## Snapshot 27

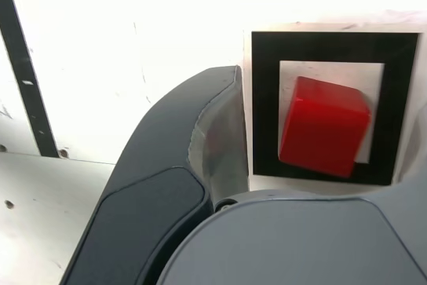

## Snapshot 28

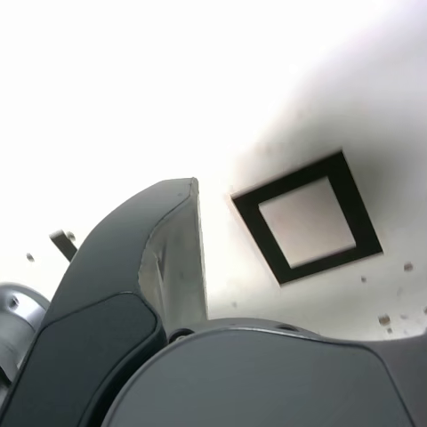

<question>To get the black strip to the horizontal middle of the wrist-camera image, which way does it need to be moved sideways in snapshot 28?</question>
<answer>left</answer>
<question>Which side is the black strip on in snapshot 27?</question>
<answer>left</answer>
